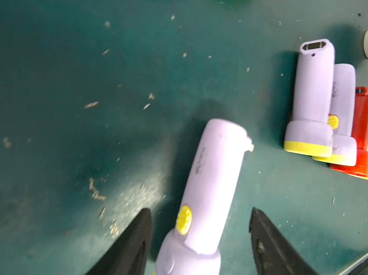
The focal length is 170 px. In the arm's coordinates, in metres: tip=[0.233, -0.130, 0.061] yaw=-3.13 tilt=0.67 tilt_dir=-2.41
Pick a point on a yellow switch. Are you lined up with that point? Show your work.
Yellow switch: at (184, 219)
Where the gripper would land, going straight down: (168, 185)
Offset right in the image ~ 0.003 m
Offset up in the image ~ -0.015 m
Image right, in the arm's axes = (cos(yaw), sin(yaw)) = (cos(-3.13), sin(-3.13)) = (-1.000, -0.012)
Image up, in the arm's axes = (-sin(yaw), cos(yaw)) = (0.012, -1.000)
Move = offset right * image right + offset up * image up = 0.003 * (-1.000, -0.012) + (-0.015) * (0.012, -1.000) = (-0.003, 0.015) m
Target = tip + move = (0.233, -0.130) + (-0.003, 0.015) = (0.230, -0.115) m
Length of the move = sqrt((-0.003)**2 + 0.015**2) = 0.015 m
Lined up (within 0.02 m)? 0.015 < 0.02, so yes
